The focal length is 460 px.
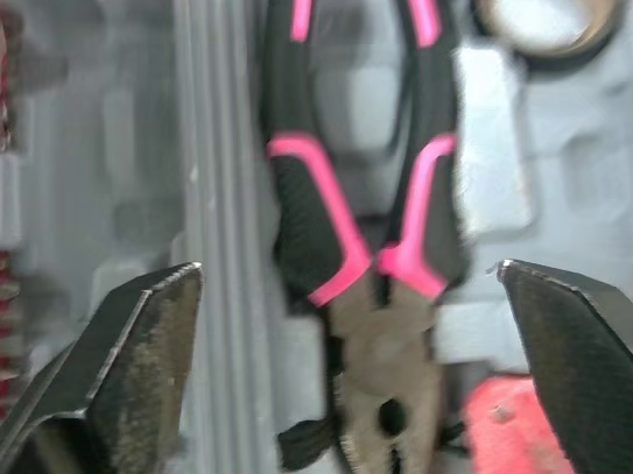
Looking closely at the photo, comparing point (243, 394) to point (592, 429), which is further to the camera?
point (243, 394)

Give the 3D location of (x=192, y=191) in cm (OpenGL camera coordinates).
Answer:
(-3.5, 1.3, -12.8)

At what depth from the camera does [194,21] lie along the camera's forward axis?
5.19 inches

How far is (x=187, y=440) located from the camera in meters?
0.12

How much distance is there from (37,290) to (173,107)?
67 mm

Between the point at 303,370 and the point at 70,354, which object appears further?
the point at 303,370

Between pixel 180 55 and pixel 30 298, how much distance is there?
83 millimetres

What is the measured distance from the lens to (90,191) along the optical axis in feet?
0.45

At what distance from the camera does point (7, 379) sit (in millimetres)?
123

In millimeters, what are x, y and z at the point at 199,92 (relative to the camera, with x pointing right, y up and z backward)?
(-33, 41, -130)

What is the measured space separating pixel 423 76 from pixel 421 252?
0.05m

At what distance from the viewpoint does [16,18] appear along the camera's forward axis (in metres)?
0.14

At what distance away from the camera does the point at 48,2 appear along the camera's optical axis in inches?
5.39

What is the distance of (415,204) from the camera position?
120mm

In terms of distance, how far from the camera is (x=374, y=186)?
133 mm

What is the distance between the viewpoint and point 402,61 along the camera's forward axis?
0.453 feet

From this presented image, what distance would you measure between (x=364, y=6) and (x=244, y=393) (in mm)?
117

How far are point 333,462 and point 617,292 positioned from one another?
7.8 centimetres

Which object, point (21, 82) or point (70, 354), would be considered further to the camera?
point (21, 82)

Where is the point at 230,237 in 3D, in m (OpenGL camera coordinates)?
(-0.024, 0.000, -0.125)
